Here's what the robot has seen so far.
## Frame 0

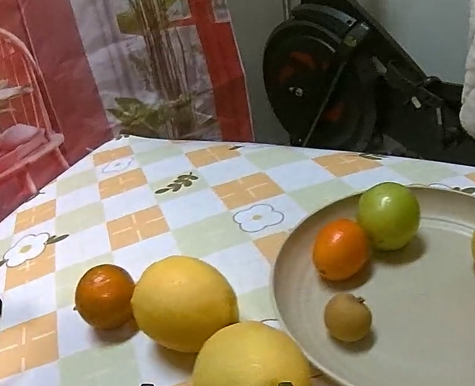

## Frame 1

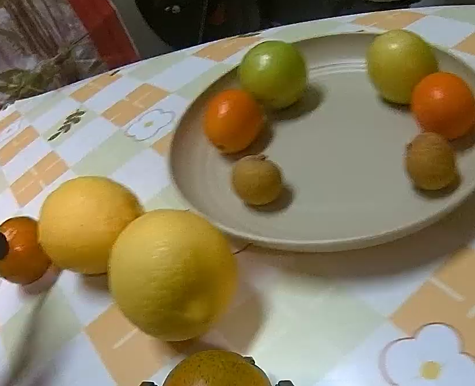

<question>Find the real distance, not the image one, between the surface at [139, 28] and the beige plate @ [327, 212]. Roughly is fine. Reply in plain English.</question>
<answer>Straight-line distance, the surface at [139, 28] to the beige plate @ [327, 212]: 140 cm.</answer>
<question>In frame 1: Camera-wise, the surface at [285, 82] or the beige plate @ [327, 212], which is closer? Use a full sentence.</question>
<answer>Weighing the surface at [285, 82] against the beige plate @ [327, 212] for camera distance, the nearer is the beige plate @ [327, 212].</answer>
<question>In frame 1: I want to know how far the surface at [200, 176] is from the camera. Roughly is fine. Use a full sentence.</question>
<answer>The surface at [200, 176] sits 26 cm from the camera.</answer>
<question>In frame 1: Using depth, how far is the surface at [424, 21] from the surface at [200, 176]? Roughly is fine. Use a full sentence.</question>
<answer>The surface at [424, 21] and the surface at [200, 176] are 26 cm apart.</answer>
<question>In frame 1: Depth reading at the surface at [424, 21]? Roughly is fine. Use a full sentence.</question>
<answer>The distance between the lens and the surface at [424, 21] is 34 cm.</answer>
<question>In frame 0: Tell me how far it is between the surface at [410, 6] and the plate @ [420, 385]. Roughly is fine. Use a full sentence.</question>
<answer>The Euclidean distance from the surface at [410, 6] to the plate @ [420, 385] measures 130 cm.</answer>
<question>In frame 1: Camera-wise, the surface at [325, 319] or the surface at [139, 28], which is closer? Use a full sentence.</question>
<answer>Between the surface at [139, 28] and the surface at [325, 319], the nearer to the camera turns out to be the surface at [325, 319].</answer>
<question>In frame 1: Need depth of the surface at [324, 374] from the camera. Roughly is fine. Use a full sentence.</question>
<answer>The surface at [324, 374] lies at roughly 16 cm from the camera.</answer>
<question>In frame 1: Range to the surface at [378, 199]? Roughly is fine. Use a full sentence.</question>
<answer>The distance from the camera to the surface at [378, 199] is 21 cm.</answer>
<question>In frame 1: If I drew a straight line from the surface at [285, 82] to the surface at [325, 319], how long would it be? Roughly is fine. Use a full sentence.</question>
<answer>As the crow flies, the surface at [285, 82] to the surface at [325, 319] is 15 cm.</answer>
